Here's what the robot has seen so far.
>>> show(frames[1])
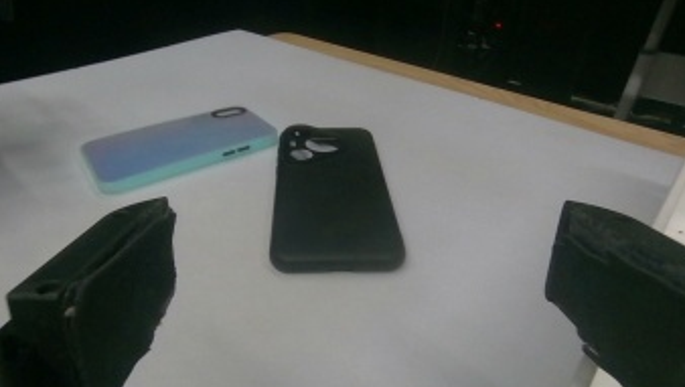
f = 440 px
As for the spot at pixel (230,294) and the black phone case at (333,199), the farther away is the black phone case at (333,199).
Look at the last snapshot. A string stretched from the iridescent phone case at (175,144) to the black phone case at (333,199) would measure 149mm.
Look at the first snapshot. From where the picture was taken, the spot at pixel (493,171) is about 347mm away.
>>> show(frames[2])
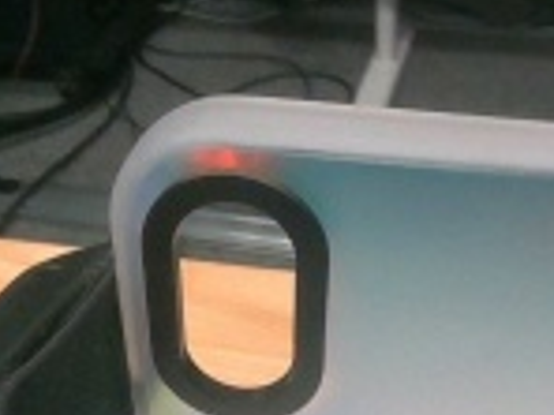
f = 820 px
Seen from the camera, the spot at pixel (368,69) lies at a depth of 1701mm.
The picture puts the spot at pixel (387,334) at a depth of 81mm.
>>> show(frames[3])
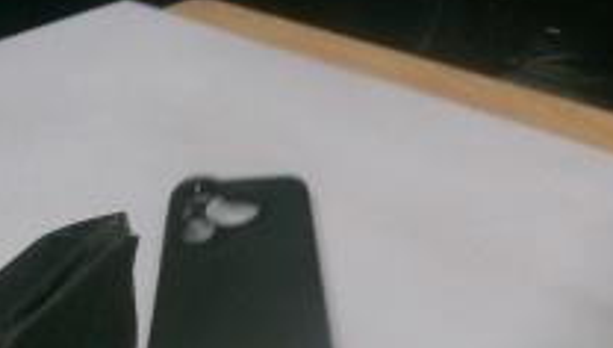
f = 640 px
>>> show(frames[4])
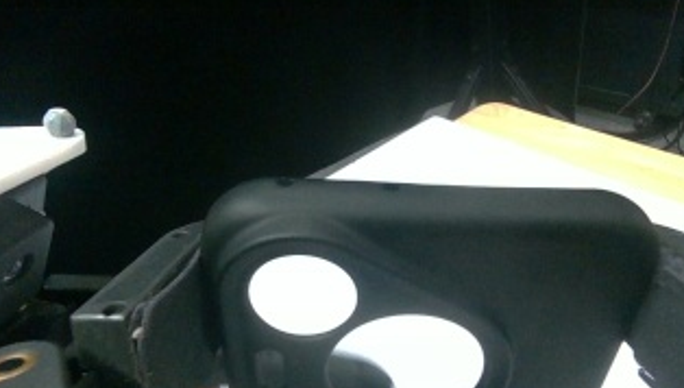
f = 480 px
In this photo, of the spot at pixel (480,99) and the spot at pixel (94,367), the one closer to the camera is the spot at pixel (94,367).
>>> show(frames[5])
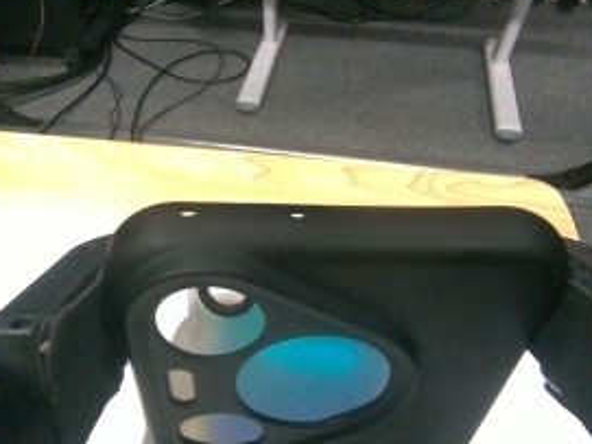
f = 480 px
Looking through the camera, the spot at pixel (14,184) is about 365mm away.
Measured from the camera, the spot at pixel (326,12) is 1829mm away.
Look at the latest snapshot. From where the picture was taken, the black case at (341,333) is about 80mm away.
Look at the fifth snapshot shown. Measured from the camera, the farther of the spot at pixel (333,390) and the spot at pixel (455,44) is the spot at pixel (455,44).
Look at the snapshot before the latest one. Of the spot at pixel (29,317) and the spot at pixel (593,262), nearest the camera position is the spot at pixel (593,262).
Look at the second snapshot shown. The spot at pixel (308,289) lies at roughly 79mm from the camera.
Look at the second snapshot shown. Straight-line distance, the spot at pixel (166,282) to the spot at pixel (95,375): 12mm.
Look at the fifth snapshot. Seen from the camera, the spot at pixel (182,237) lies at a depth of 73mm.
